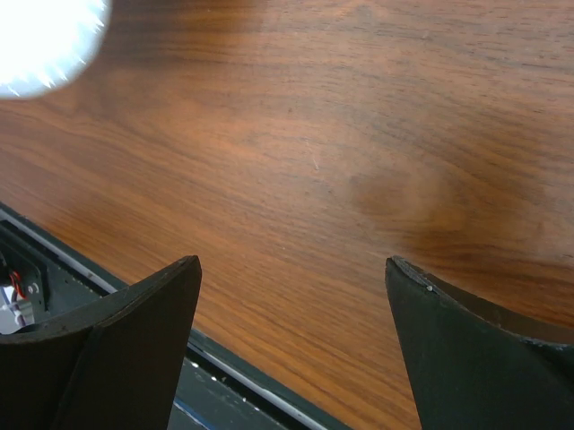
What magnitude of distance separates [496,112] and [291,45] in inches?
4.38

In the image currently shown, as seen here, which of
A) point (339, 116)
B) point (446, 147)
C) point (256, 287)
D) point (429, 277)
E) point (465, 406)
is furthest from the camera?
point (256, 287)

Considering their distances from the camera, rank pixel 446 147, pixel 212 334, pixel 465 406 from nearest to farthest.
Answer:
pixel 465 406, pixel 446 147, pixel 212 334

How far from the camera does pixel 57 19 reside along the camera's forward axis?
17.7 centimetres

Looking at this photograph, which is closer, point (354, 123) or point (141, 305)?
point (141, 305)

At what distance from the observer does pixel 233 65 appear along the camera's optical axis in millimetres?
218

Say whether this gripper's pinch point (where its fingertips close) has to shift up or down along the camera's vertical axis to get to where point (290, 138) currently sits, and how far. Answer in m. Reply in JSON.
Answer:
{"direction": "up", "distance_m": 0.067}

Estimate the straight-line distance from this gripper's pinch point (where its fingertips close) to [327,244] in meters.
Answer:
0.071

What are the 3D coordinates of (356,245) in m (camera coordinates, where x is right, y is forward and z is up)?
(0.036, 0.207, -0.014)

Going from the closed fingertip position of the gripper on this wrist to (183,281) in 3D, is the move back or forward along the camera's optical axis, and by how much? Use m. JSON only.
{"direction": "back", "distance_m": 0.024}

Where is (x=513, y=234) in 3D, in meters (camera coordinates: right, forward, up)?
(0.102, 0.163, -0.006)

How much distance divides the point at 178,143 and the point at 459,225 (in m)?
0.197

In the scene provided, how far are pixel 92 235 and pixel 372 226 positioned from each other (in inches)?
11.78

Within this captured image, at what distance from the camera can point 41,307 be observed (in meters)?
0.461

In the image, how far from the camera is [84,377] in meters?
0.068

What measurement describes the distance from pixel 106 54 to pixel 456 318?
0.311m

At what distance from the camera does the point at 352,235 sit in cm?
20.6

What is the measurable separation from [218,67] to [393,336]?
0.199m

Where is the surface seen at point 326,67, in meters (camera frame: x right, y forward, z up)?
(0.017, 0.188, 0.082)

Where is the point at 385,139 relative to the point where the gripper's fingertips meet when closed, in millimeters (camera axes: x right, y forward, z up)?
(48, 33, 60)

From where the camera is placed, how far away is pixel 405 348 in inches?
4.83

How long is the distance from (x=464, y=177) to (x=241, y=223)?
14.5 cm

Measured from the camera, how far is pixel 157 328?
103 mm

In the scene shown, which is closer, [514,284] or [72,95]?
[514,284]

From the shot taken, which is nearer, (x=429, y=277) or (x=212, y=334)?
(x=429, y=277)

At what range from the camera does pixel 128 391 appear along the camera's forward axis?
0.085 metres

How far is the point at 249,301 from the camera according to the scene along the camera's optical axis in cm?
26.6
